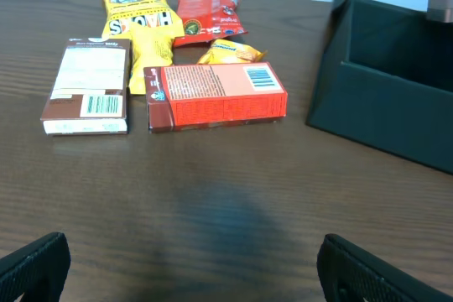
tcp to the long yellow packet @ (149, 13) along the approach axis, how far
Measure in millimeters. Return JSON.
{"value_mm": 357}
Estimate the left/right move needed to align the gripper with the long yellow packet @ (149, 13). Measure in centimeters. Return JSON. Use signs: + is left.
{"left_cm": 5.9}
